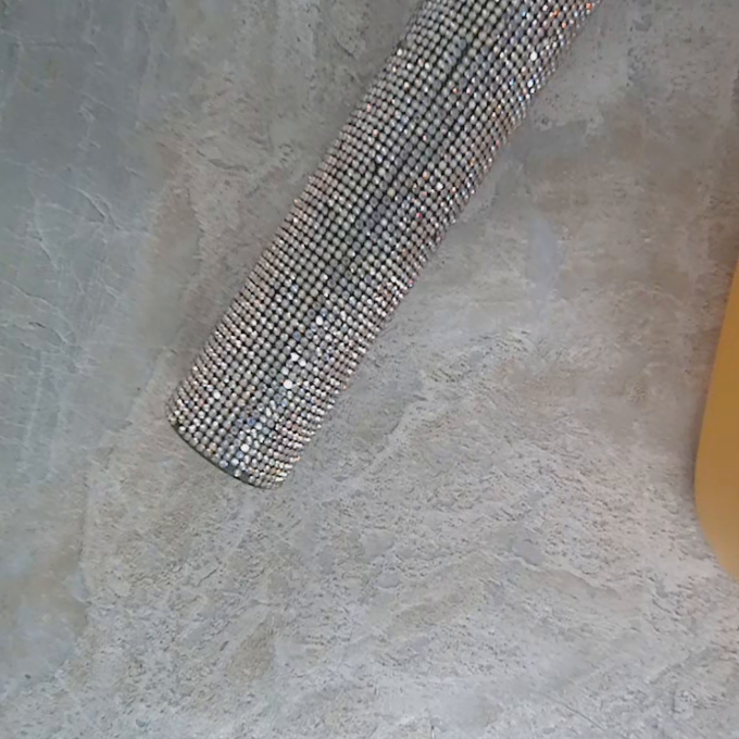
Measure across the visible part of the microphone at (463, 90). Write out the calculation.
Actual span ≈ 3.6 cm
Opposite edges: (398, 44), (515, 128)
Span in pixels = √((515 − 398)² + (128 − 44)²) = 144 px
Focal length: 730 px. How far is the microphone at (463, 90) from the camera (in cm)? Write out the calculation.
Depth = focal length × actual span / span in pixels = 730 × 3.6 / 144 = 18.2 cm
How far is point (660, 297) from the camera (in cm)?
23.0
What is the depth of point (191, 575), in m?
0.230
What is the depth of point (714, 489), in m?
0.203
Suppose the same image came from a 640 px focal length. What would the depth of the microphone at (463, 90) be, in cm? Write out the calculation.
Depth = focal length × actual span / span in pixels = 640 × 3.6 / 144 = 16.0 cm
